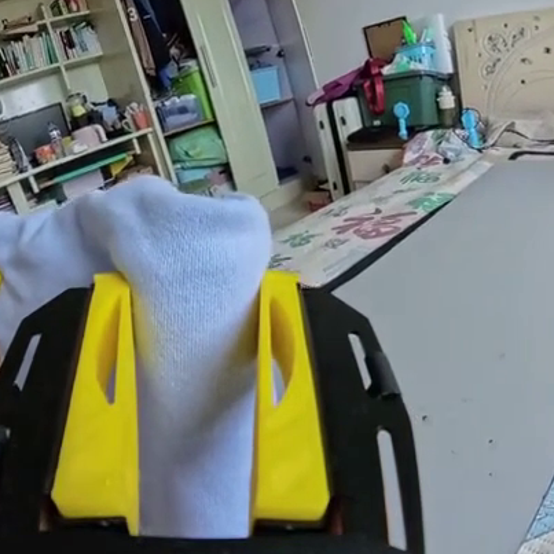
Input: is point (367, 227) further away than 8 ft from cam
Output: no
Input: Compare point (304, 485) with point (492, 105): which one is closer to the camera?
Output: point (304, 485)
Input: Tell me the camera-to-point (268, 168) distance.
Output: 12.7 ft
